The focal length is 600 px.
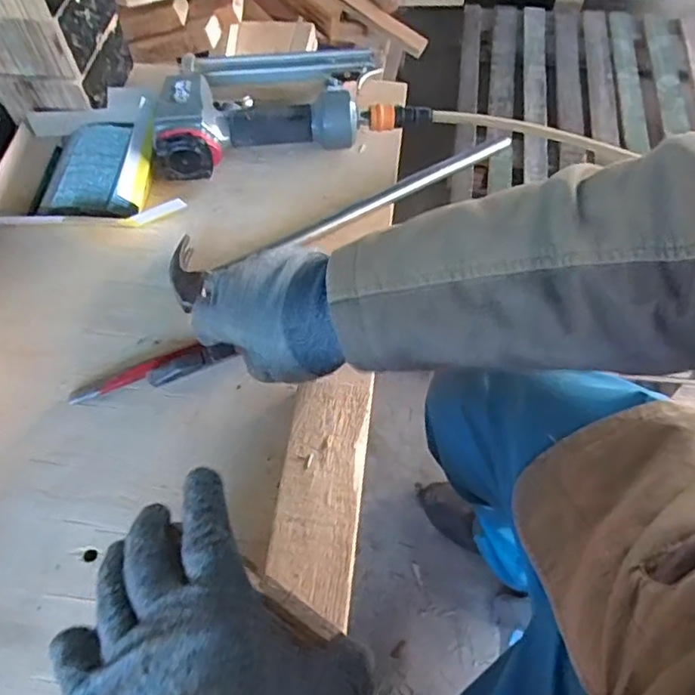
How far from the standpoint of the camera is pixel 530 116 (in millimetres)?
1374

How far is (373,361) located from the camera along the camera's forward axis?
384mm

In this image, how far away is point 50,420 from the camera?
472mm

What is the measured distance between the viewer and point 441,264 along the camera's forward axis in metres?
0.345

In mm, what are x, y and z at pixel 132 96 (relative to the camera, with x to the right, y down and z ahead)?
(-219, -256, 608)

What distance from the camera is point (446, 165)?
58.1 centimetres

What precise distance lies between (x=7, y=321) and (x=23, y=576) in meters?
0.222

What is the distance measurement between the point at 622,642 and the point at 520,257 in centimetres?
24.6

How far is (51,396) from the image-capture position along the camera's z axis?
0.482 metres

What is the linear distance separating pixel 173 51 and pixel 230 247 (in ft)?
2.200

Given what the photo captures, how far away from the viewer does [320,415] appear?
455mm

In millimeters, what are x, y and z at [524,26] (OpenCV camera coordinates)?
(451, -818, 1517)

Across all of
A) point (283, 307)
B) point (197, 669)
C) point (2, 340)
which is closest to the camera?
point (197, 669)

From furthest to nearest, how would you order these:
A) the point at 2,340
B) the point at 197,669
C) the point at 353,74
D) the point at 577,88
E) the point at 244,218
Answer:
the point at 577,88 > the point at 353,74 > the point at 244,218 > the point at 2,340 > the point at 197,669

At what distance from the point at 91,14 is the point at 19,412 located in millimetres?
406

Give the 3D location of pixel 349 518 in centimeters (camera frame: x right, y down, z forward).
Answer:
(0.1, 11.9, 41.4)

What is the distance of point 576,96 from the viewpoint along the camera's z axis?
144.9cm

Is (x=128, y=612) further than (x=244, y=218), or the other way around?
(x=244, y=218)

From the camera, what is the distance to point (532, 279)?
0.332 m

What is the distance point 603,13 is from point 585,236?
4.925 feet

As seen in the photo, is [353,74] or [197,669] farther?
[353,74]

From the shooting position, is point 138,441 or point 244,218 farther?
point 244,218

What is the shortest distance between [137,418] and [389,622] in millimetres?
643
